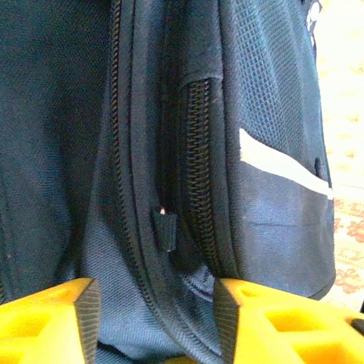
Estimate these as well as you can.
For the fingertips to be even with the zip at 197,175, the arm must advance 14 mm.
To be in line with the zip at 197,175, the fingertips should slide 12 mm right.
